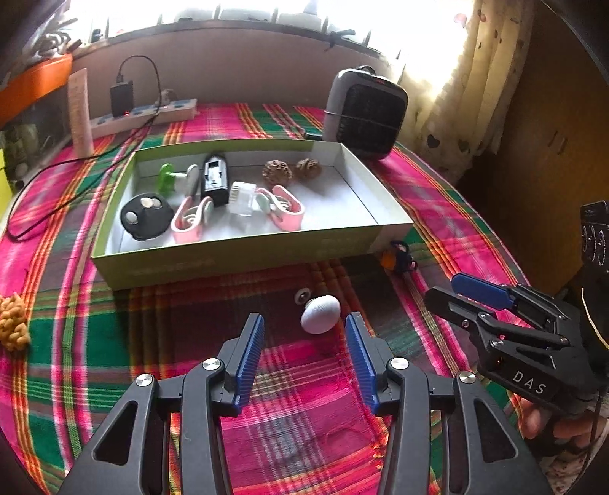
1. Which one is closer to the lens, the spot at (445, 249) or the spot at (261, 269), in this image?
The spot at (261, 269).
2. Can you tell me which is farther away, the spot at (360, 194) or the spot at (220, 86)?
The spot at (220, 86), I'd say.
3. Now find how far the spot at (453, 211) is from the spot at (261, 269).
Looks like 30.5 cm.
4. Length of the straight line joining the spot at (360, 194) and the spot at (139, 195)?
About 21.6 cm, straight-line.
5. What's the depth to the spot at (139, 195)?
14.7 cm, roughly.
6. the depth at the spot at (261, 360)?
Looks like 12.4 cm.
7. distance from camera to the spot at (453, 211)?
Around 30.2 cm.
